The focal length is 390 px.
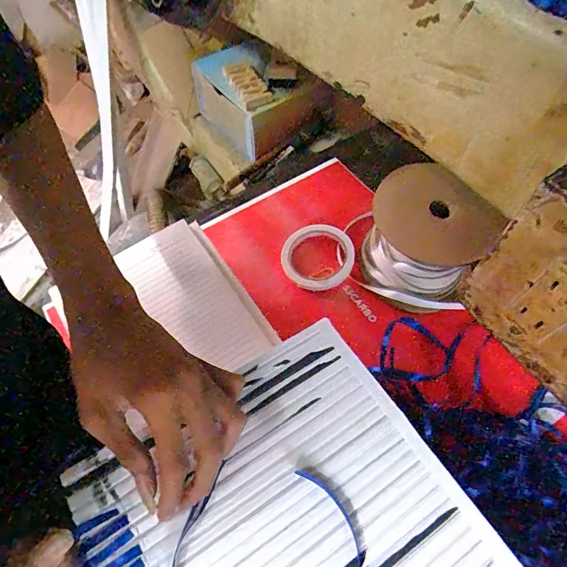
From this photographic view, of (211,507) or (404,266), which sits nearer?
(211,507)

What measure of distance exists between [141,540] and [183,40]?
965mm

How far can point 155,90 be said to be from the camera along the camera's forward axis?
1005 millimetres

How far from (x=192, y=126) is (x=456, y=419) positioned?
88.7cm

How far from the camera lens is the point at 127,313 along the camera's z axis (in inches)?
11.45

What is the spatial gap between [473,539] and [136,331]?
0.27m

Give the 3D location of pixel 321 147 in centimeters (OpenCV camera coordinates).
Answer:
(8.0, -28.5, 84.3)

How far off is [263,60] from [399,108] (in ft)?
1.66

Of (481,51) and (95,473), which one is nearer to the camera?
(95,473)

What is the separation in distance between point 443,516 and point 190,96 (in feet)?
3.24

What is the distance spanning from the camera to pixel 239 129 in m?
0.86

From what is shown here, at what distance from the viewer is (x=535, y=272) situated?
0.807ft

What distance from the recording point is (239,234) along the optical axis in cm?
57.0

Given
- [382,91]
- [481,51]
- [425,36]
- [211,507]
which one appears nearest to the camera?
[211,507]

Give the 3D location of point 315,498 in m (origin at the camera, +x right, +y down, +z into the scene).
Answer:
(0.022, 0.149, 0.261)

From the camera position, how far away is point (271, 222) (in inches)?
23.10

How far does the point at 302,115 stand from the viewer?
2.705ft

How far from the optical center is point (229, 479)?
10.49 inches

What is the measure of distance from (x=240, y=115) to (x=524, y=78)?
62.5 cm

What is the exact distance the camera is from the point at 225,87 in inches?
32.60

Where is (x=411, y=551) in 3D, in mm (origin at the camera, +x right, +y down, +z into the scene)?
(84, 175, 245)

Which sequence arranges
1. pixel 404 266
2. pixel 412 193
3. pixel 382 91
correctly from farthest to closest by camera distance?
pixel 412 193
pixel 404 266
pixel 382 91
